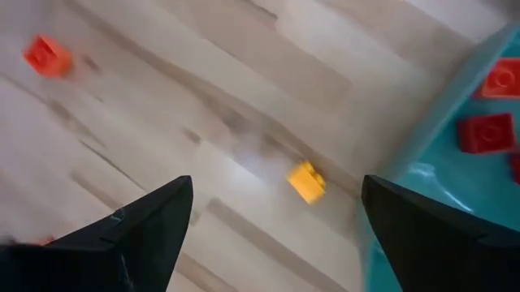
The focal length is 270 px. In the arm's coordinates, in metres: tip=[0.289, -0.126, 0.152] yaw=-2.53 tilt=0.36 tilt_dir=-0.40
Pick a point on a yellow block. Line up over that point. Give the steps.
Yellow block: at (307, 182)
Spot straight below the gripper: (301, 153)
Offset right in the image ~ 0.008 m
Offset up in the image ~ -0.022 m
Image right, in the arm's axes = (cos(yaw), sin(yaw)) = (cos(-2.53), sin(-2.53)) = (-0.819, -0.574)
Image up, in the arm's axes = (-sin(yaw), cos(yaw)) = (0.574, -0.819)
Move = offset right * image right + offset up * image up = 0.008 * (-0.819, -0.574) + (-0.022) * (0.574, -0.819) = (-0.019, 0.013) m
New position = tip + move = (0.289, -0.126) + (-0.019, 0.013) = (0.270, -0.113) m
Distance to move = sqrt((-0.019)**2 + 0.013**2) = 0.023 m
Lined up to begin with (within 0.02 m)? 0.023 >= 0.02, so no
